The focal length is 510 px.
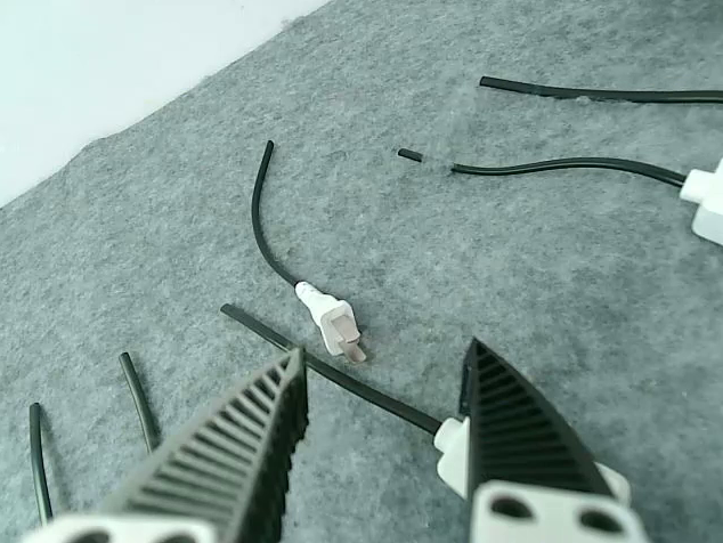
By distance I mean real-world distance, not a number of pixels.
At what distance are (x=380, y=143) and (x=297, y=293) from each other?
103 millimetres

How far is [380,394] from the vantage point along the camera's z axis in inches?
7.90

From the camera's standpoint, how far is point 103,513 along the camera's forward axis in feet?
0.243

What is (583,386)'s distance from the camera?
17.8 cm

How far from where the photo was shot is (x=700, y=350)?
0.171 meters

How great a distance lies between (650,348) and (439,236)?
9.6 cm

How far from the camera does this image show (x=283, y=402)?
102 millimetres

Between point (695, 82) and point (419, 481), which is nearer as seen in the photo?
point (419, 481)

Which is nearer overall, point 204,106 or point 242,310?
point 242,310

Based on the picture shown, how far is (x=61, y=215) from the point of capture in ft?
1.231

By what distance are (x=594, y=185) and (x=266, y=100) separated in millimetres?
233

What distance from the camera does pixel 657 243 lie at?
0.644ft

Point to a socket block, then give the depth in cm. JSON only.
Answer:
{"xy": [453, 453], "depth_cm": 16.3}

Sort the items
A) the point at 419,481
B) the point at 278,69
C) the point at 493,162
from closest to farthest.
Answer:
the point at 419,481 → the point at 493,162 → the point at 278,69

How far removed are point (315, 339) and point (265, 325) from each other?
30 mm

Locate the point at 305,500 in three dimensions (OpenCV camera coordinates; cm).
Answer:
(-2.1, 8.5, 19.1)

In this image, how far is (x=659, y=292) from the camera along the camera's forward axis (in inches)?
7.33

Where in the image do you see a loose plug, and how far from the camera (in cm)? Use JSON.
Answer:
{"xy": [331, 323], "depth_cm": 21.3}

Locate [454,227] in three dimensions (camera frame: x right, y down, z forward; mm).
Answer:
(43, -20, 236)
